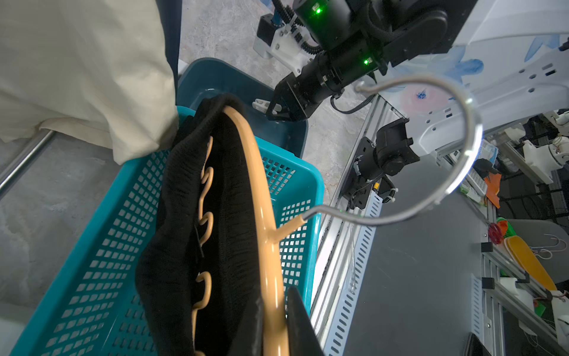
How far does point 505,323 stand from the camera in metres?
0.55

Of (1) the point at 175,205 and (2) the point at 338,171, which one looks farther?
(2) the point at 338,171

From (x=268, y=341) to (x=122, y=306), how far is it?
293 mm

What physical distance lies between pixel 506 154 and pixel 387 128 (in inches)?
39.59

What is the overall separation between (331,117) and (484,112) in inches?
11.97

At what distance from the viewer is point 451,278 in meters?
0.53

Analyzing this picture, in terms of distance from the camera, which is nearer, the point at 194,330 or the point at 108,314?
the point at 194,330

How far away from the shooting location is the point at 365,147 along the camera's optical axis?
54.7 centimetres

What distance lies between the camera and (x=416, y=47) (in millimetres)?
213

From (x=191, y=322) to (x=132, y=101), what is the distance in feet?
0.59

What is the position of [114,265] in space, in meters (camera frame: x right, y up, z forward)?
(-0.196, -0.093, 0.234)

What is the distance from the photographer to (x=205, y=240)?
0.490ft

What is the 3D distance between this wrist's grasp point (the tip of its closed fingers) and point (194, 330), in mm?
76

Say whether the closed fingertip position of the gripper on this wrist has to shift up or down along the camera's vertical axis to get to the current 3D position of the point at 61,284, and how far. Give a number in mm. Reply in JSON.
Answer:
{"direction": "down", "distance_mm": 33}

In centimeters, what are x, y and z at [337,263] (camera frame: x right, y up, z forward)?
(11.9, -16.0, 41.2)

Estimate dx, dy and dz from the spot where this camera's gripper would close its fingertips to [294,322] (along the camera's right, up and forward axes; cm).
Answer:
(0.5, 0.4, -2.6)

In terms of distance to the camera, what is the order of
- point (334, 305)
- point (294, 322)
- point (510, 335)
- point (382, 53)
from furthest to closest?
1. point (510, 335)
2. point (334, 305)
3. point (382, 53)
4. point (294, 322)

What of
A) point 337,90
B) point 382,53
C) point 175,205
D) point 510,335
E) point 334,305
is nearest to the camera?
point 175,205

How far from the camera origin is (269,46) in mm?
308

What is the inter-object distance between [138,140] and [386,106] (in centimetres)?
71.0

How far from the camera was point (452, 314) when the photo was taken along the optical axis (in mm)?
488

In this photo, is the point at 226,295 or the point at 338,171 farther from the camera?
the point at 338,171

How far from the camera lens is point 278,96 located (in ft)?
1.09

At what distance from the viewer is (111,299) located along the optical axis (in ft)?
0.81

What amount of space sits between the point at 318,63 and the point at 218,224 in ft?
0.85

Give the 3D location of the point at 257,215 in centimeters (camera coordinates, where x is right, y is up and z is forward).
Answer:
(-1.2, -1.7, 10.4)

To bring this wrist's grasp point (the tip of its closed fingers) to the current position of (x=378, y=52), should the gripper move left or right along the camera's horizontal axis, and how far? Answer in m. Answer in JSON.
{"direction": "right", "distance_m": 0.117}
